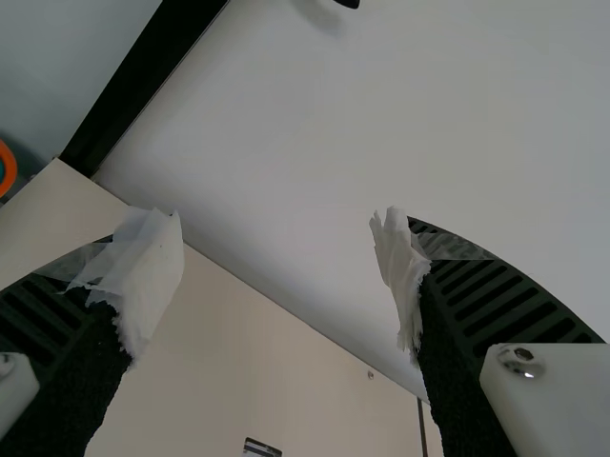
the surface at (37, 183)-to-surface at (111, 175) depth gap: 3.6 inches
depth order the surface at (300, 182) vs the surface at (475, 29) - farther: the surface at (300, 182)
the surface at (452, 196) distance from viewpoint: 18.8 inches
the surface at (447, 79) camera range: 15.2 inches
